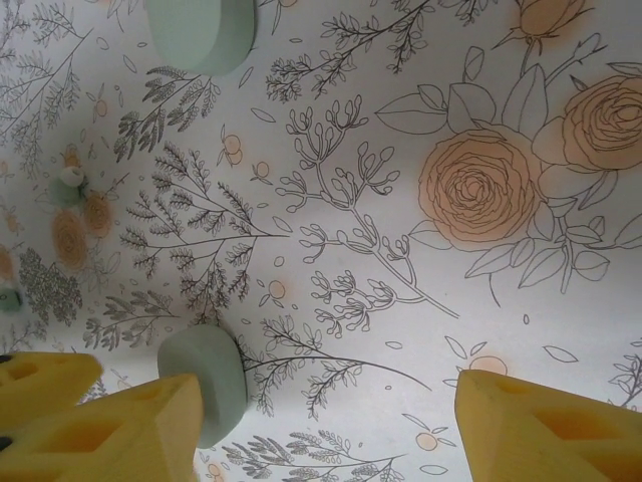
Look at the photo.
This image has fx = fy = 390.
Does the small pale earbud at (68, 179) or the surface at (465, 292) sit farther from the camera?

Of the small pale earbud at (68, 179) and the surface at (465, 292), the camera is farther from the small pale earbud at (68, 179).

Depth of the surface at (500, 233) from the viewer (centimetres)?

The camera's distance to the surface at (500, 233) comes out to 13.0cm.

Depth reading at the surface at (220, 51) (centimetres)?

The camera's distance to the surface at (220, 51) comes out to 15.2cm.

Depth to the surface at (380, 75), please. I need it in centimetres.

The distance from the camera to the surface at (380, 75) is 14.0cm.

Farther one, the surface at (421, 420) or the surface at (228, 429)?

When the surface at (421, 420) and the surface at (228, 429) are compared by camera distance, the farther is the surface at (228, 429).

